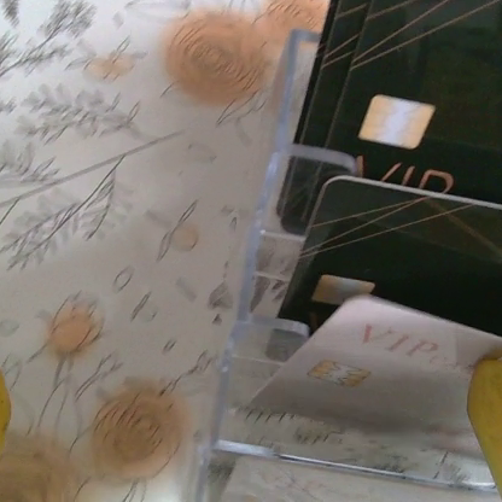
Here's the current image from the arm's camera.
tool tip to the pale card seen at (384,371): 32 millimeters
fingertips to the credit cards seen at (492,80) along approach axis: 16 millimeters
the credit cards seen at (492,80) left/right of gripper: Right
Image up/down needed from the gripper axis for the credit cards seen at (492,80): Up
